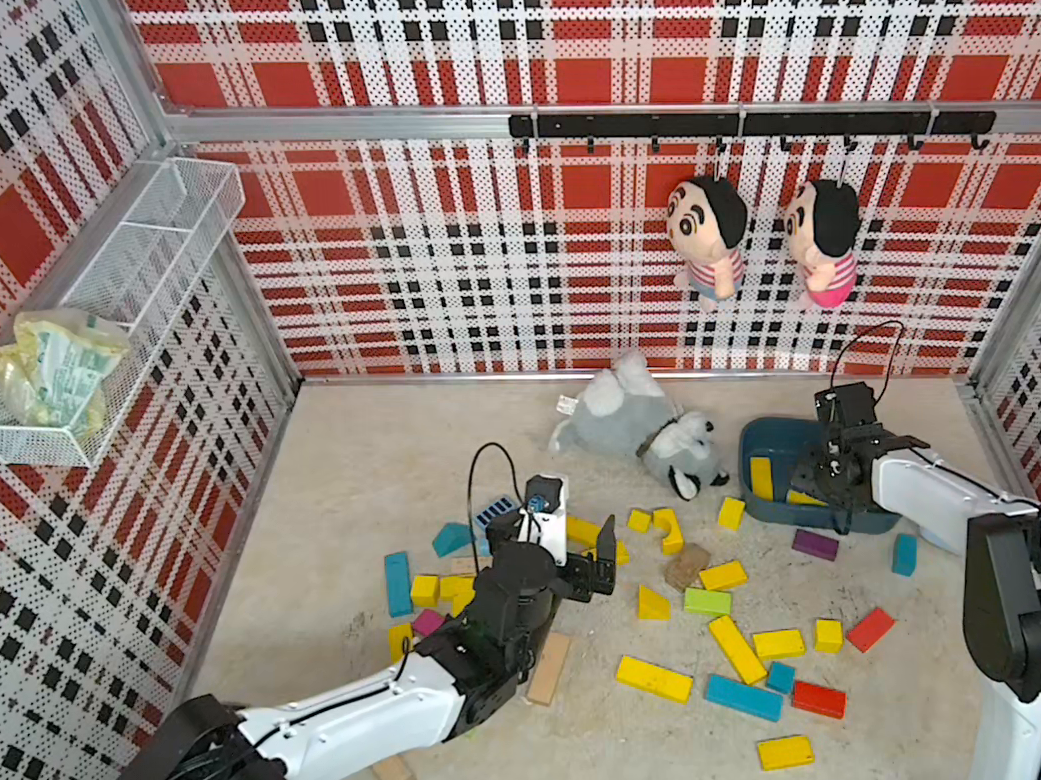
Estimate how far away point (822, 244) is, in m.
0.956
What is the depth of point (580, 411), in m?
1.073
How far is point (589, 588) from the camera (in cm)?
75.7
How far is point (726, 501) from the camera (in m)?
1.053
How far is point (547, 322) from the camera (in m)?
1.213
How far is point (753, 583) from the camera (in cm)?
99.5
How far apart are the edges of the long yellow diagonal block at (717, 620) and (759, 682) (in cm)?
9.1
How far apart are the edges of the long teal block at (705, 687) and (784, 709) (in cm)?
9.7
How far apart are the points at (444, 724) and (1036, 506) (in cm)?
50.6
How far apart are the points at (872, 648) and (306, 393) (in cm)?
97.9
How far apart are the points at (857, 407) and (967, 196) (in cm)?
42.7
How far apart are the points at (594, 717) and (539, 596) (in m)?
0.321
